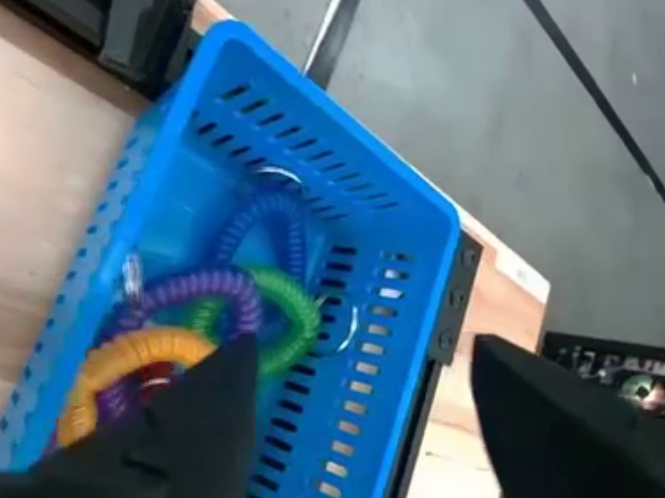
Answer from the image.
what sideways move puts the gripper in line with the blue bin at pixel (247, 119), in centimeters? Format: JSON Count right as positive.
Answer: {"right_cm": -3.1}
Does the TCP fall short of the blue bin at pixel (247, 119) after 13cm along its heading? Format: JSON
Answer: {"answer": false}
